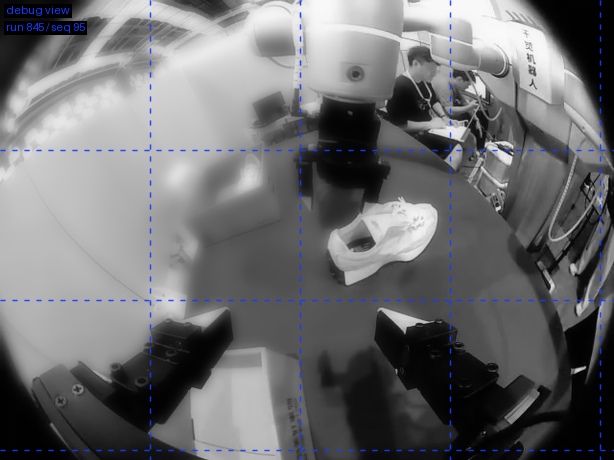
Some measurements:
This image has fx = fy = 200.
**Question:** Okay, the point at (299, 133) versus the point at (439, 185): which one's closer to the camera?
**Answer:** point at (439, 185)

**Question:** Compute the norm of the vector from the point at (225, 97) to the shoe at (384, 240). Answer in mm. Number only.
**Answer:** 2667

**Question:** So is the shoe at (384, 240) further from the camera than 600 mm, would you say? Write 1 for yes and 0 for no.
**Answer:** 0

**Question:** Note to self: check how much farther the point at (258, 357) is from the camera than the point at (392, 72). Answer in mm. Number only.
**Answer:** 132

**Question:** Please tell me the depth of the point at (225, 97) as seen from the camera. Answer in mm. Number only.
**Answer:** 2010

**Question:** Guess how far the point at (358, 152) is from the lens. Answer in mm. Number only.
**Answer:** 203

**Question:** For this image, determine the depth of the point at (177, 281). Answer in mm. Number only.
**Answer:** 1748

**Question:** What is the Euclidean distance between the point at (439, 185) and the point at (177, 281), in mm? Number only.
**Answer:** 2217

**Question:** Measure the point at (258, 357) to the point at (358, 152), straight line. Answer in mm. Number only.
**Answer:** 314

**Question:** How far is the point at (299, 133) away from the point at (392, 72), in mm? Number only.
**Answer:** 1875

